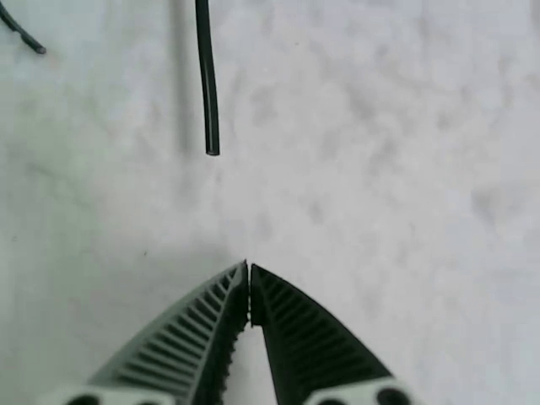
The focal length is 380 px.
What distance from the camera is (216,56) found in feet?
0.469

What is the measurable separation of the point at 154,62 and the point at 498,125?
127 mm

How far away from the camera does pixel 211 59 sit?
140 mm

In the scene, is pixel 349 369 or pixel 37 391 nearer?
pixel 349 369

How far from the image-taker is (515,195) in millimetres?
135

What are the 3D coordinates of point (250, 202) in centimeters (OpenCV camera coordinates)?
(-0.5, 0.1, 13.8)

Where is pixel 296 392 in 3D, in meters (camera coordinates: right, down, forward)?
(0.007, 0.041, 0.081)

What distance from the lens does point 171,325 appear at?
0.312 feet

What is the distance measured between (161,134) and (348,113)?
0.070 metres

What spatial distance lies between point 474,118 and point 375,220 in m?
0.051

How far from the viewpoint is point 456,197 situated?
0.445ft

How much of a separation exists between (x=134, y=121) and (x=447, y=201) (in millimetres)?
117

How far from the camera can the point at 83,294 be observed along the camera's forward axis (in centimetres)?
13.9

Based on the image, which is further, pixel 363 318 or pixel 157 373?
pixel 363 318

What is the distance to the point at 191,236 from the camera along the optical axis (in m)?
0.138

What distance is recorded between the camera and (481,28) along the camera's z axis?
14.0cm

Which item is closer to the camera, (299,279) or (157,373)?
(157,373)

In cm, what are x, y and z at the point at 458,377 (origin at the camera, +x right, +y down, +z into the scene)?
(6.7, 6.2, 13.2)

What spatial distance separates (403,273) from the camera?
0.134 metres

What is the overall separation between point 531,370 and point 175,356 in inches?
4.86
